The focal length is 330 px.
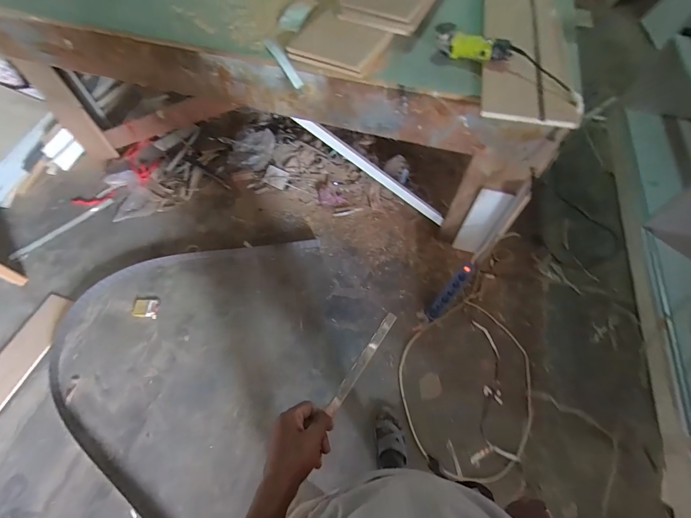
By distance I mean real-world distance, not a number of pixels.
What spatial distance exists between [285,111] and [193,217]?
865mm

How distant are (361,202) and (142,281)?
1.194 metres

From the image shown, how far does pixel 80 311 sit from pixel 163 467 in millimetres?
817

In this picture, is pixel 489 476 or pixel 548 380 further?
pixel 548 380

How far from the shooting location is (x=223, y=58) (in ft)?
4.033

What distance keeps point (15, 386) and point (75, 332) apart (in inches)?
11.70

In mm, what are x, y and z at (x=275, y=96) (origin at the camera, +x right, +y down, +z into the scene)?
(-276, -644, 1285)

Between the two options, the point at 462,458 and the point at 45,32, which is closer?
the point at 462,458

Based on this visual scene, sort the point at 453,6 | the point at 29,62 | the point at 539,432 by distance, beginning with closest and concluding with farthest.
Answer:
the point at 539,432, the point at 453,6, the point at 29,62

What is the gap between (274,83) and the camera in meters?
1.238

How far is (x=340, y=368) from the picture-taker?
1.400 m

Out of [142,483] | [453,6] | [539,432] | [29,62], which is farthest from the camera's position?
[29,62]

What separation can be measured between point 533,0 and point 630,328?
59.50 inches

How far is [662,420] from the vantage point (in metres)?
1.304

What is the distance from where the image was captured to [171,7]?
1.353 meters

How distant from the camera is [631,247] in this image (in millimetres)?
1708

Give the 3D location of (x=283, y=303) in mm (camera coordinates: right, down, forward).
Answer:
(-298, 212, 1564)

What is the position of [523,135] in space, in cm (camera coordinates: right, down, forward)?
(61.1, -42.3, 111.6)

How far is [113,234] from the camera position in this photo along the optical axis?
179.1cm

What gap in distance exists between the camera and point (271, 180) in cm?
194.2

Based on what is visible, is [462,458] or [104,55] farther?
[104,55]

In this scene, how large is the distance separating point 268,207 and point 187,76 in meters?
0.718

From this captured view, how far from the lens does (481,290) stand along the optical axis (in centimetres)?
159.6
